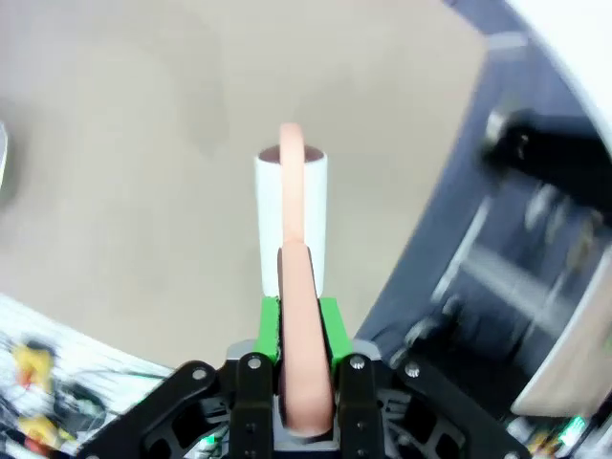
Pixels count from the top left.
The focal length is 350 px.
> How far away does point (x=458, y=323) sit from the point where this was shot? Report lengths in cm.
Roughly 166.9 centimetres.
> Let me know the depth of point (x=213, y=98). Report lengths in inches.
Roughly 13.8 inches from the viewpoint.
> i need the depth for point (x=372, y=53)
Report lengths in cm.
37.5 centimetres.
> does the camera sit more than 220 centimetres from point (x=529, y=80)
no
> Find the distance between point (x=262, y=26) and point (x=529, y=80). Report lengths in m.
About 1.667 metres, straight-line.
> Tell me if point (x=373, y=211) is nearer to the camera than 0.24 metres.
no
